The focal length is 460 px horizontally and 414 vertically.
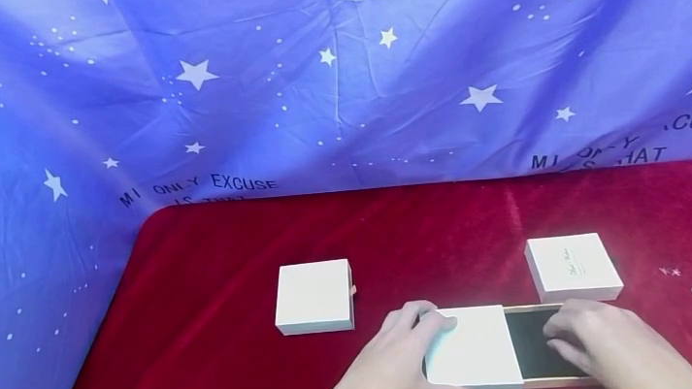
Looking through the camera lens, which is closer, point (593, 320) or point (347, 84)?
point (593, 320)

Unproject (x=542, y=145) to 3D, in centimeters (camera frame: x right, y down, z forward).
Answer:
(25.0, -7.0, 59.6)

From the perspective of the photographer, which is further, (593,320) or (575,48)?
(575,48)

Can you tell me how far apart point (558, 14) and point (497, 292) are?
0.338 m

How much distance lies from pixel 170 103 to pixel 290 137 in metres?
0.156

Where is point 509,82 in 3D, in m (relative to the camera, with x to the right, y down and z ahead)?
(0.179, -0.136, 0.510)

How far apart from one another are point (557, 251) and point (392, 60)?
1.016 feet

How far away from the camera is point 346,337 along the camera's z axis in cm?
55.5

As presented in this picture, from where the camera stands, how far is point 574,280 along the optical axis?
51.4cm

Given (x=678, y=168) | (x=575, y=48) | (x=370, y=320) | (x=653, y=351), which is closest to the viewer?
(x=653, y=351)

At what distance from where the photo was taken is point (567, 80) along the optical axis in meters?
0.520

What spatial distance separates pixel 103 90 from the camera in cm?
53.6

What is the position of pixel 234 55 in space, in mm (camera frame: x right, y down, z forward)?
(-123, -171, 497)

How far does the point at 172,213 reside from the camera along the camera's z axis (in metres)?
0.743

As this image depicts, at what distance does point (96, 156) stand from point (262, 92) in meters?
0.265

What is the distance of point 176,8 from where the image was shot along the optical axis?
439mm

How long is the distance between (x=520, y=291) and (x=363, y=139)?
276 millimetres

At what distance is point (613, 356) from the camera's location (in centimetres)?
38.5

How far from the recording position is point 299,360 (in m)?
0.546

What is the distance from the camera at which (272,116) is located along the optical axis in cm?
59.2

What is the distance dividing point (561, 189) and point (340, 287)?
0.348 metres

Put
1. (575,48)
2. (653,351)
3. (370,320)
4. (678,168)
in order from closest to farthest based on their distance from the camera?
(653,351) < (575,48) < (370,320) < (678,168)
